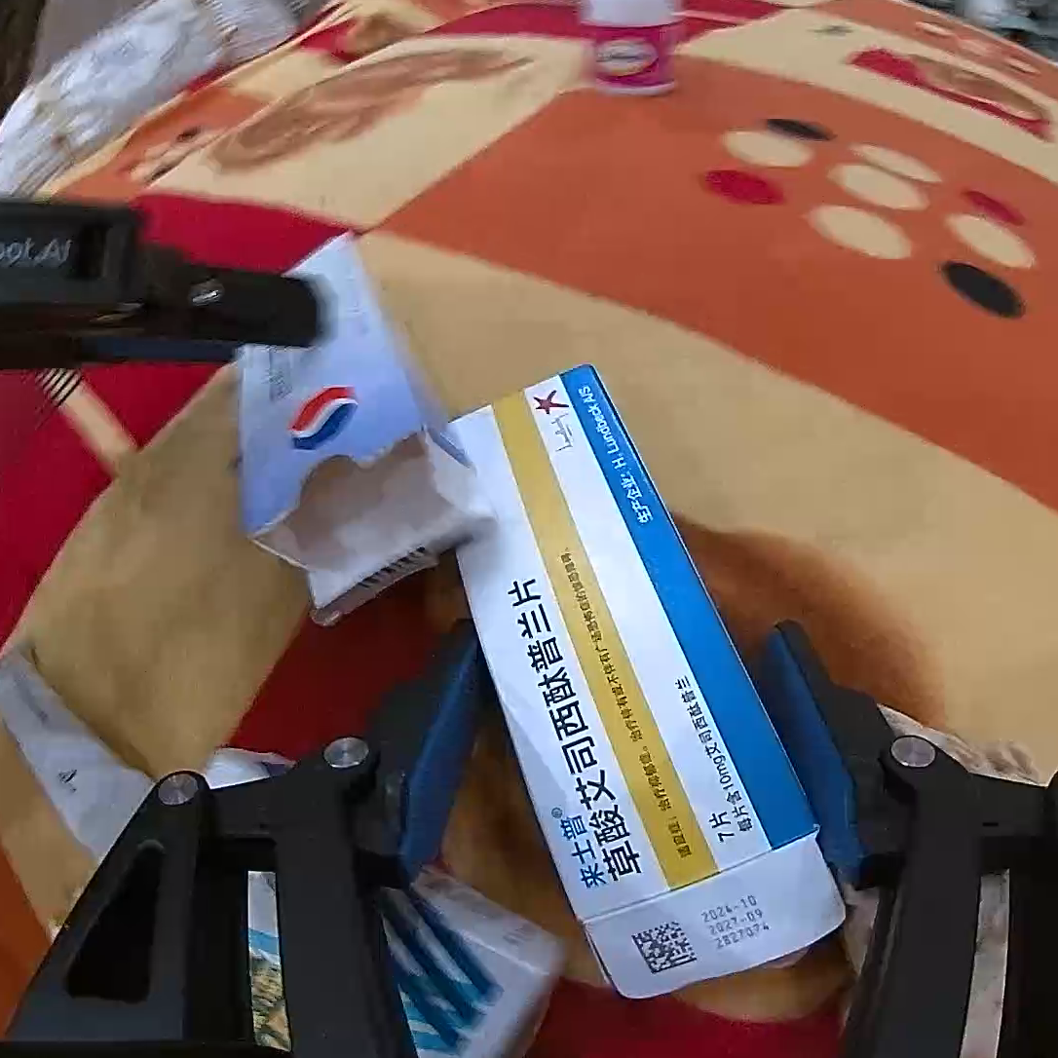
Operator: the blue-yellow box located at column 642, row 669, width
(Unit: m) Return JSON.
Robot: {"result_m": 0.042}
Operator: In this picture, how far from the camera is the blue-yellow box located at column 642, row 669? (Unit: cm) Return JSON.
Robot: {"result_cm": 10.0}
